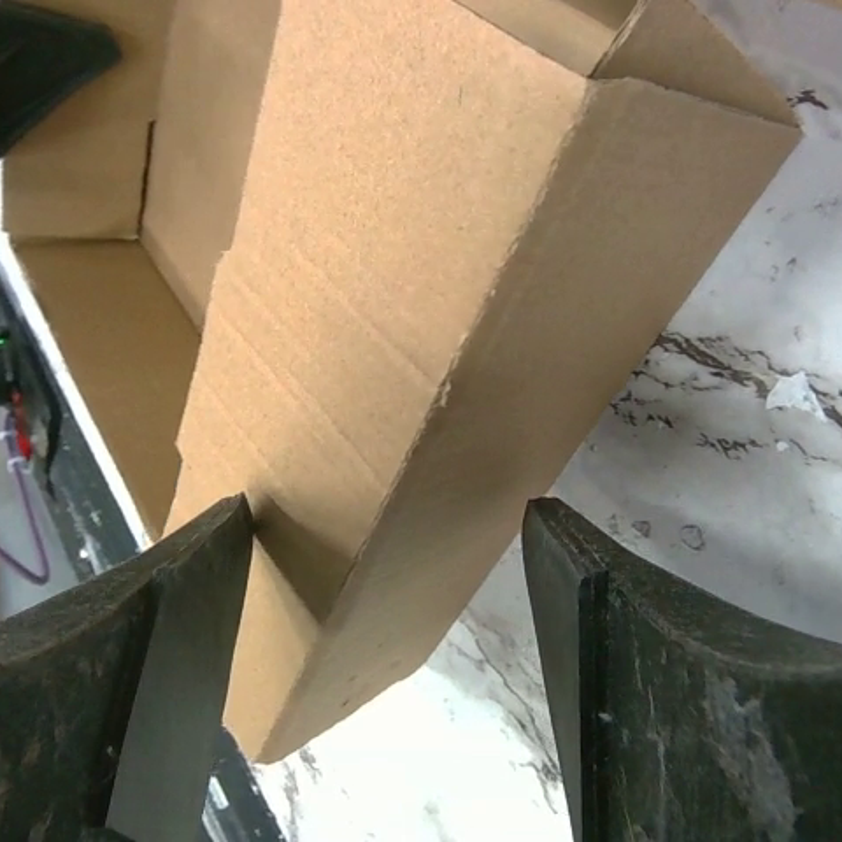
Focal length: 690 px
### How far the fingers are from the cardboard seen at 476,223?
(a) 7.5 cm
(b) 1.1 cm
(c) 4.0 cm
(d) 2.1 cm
a

